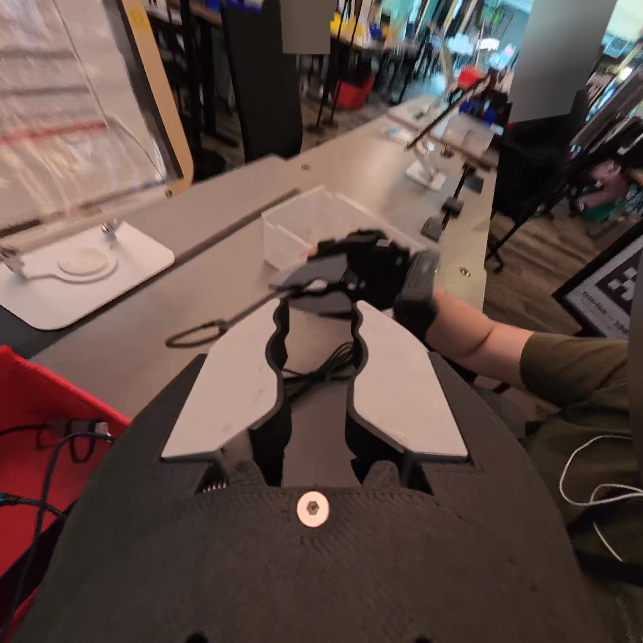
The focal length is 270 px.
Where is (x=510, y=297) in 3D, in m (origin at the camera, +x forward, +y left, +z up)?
(2.078, -1.454, 0.184)

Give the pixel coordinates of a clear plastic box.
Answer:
[299,226]

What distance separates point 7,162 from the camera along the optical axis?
0.257 meters

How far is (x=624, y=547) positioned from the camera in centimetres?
28.5

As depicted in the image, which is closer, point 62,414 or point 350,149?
point 62,414

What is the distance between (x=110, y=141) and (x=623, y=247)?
3.337 feet

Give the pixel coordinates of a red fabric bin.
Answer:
[38,424]

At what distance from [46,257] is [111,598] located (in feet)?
1.857

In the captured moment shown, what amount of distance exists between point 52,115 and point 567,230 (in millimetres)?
4653

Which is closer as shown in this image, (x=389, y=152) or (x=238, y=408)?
(x=238, y=408)

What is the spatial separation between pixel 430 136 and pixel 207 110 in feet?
5.960

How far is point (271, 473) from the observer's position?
33.2 centimetres

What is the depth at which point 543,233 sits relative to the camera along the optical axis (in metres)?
3.085

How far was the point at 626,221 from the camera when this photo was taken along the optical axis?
9.918 feet

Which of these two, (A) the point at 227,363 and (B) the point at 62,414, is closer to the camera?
(A) the point at 227,363

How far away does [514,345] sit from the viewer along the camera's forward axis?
16.94 inches

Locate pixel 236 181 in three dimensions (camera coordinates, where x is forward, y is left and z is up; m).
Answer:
(0.720, 0.227, 0.374)

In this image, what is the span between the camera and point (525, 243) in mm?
2787

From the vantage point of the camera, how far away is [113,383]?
1.136 feet
